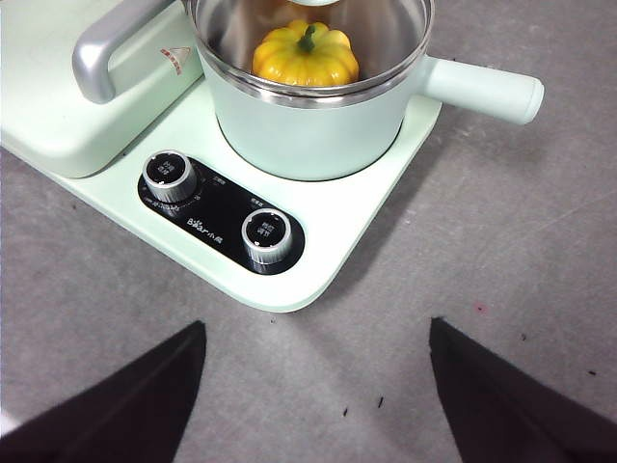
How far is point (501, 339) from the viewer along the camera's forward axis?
0.335 m

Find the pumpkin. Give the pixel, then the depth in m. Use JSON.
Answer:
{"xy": [306, 57], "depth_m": 0.315}

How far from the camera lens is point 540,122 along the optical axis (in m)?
0.432

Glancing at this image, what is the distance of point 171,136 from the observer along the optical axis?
34.2 centimetres

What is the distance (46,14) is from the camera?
354 mm

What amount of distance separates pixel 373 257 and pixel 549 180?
0.605ft

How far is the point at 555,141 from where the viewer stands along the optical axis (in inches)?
16.61

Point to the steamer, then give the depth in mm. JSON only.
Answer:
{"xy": [318, 130], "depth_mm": 276}

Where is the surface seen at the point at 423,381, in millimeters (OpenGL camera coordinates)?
(79, -111, -319)

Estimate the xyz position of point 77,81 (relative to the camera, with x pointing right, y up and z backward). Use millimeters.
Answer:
(-165, 103, -301)

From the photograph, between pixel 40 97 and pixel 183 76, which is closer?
pixel 40 97

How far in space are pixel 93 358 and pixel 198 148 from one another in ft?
0.570

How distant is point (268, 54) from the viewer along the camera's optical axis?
0.317 m

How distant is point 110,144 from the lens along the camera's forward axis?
0.317m

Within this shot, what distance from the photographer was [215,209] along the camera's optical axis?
0.312 metres

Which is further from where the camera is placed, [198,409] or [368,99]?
[198,409]

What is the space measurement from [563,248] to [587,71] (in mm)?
222

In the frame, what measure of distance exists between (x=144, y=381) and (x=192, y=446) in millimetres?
243

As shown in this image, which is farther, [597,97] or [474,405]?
[597,97]
